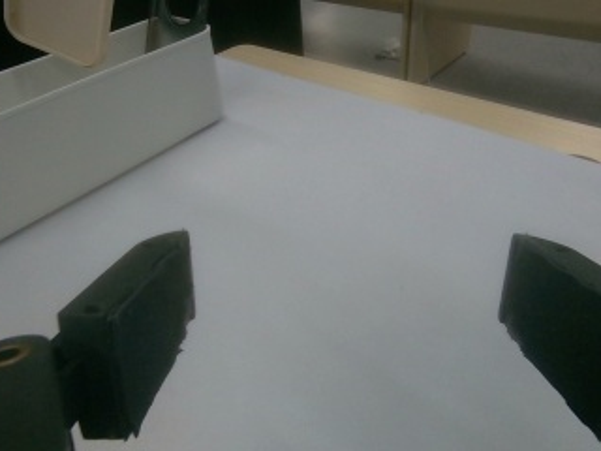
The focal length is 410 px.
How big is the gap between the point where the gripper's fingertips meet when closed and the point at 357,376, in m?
0.132

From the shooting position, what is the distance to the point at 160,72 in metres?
0.374

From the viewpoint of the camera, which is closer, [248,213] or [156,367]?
[156,367]

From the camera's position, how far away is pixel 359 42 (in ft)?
8.173

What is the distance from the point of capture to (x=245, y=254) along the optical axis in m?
0.297

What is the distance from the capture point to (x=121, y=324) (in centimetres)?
6.5

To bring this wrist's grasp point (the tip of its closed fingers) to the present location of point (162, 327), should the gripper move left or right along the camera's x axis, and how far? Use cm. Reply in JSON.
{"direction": "left", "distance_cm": 3.8}

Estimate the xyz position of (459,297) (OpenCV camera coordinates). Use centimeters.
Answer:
(9.7, 4.4, 24.8)

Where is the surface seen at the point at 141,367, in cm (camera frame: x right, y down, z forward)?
(-2.8, 2.5, 7.2)

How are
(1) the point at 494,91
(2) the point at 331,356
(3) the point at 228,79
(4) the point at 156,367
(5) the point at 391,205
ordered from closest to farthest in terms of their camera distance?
(4) the point at 156,367
(2) the point at 331,356
(5) the point at 391,205
(3) the point at 228,79
(1) the point at 494,91

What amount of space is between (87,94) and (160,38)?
0.128 m

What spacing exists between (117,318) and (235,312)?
200 millimetres

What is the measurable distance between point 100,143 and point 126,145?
24 mm

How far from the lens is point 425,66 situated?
195.1 cm

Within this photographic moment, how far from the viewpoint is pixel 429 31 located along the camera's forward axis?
1.846m

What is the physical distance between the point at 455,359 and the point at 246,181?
223 mm

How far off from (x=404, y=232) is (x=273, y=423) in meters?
0.158

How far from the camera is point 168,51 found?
0.372m

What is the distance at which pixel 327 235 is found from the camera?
0.301m

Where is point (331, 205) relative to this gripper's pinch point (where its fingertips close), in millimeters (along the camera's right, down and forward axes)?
(13, -22, 213)

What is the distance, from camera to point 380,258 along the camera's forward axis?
10.96 inches

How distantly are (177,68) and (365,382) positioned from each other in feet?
1.059

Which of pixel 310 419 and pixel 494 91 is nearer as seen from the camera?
pixel 310 419

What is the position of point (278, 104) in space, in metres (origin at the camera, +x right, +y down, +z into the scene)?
(-0.024, -0.137, 0.461)

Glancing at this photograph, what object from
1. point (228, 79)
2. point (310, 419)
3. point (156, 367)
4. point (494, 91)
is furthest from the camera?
point (494, 91)

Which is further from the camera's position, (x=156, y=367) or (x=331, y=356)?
(x=331, y=356)

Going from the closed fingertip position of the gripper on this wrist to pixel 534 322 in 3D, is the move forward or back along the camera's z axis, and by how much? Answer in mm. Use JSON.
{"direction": "back", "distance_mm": 28}
